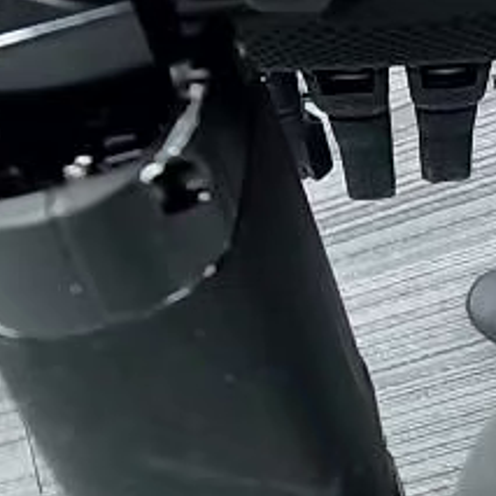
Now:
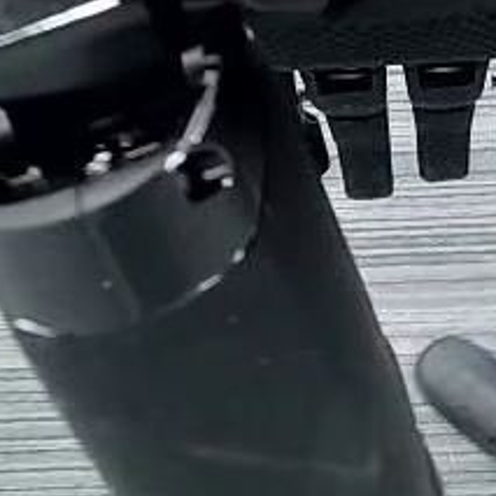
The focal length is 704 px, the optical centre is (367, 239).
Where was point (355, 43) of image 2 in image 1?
on the gripper
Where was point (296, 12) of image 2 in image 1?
on the gripper
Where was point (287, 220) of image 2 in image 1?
on the gripper
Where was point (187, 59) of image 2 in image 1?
on the gripper
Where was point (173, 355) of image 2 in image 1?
on the gripper
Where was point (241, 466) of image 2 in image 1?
on the gripper
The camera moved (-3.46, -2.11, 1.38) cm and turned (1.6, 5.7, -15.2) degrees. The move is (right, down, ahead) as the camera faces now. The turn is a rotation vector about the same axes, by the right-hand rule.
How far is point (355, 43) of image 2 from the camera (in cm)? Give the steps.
Match in image 1: it moves with the camera, so can't triangulate
Depth: about 6.9 cm
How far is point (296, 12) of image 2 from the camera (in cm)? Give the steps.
Match in image 1: it moves with the camera, so can't triangulate
Depth: about 6.2 cm
